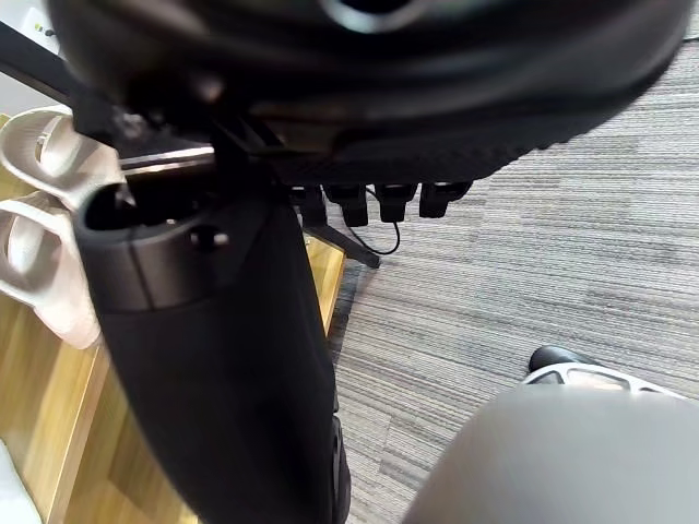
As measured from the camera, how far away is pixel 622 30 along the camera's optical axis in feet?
0.129

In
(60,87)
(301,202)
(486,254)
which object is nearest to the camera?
(301,202)

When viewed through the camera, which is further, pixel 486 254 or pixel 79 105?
pixel 486 254

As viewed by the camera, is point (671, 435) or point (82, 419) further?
point (82, 419)

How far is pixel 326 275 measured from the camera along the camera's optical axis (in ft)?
2.026

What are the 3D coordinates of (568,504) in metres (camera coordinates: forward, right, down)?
(0.090, 0.059, 0.065)

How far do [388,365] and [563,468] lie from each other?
54.8 centimetres

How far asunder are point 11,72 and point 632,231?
2.335ft

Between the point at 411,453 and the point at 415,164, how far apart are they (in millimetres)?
629

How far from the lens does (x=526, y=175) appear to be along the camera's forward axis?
0.589m

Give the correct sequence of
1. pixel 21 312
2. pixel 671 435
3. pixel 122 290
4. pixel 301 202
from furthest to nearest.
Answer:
1. pixel 21 312
2. pixel 671 435
3. pixel 301 202
4. pixel 122 290

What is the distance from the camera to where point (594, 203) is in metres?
0.528

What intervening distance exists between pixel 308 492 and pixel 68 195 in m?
0.381

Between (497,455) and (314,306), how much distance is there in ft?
0.358

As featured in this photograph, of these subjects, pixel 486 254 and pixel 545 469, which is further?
pixel 486 254

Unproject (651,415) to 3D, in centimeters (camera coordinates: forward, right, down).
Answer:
(12.4, 11.3, 5.6)

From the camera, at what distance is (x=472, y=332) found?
575 mm

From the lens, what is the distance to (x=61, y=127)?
0.309 metres

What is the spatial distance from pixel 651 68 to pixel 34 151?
1.479ft

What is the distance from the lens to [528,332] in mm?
534

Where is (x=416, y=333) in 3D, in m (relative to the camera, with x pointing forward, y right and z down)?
(0.623, 0.116, 0.124)

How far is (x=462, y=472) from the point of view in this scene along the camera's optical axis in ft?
0.509

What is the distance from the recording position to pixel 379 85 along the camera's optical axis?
45 millimetres
